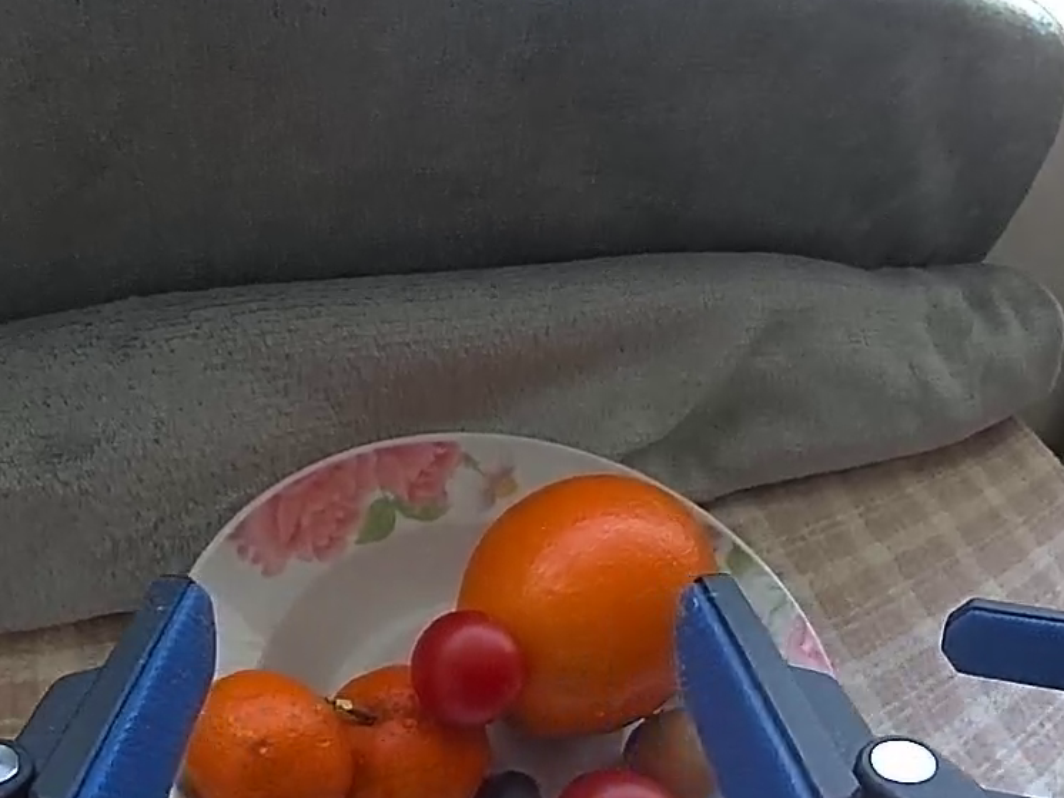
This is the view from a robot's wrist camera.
The camera sees the tomato at a depth of one hundred seventy-six millimetres.
The width across the tomato works out to twenty-five millimetres.
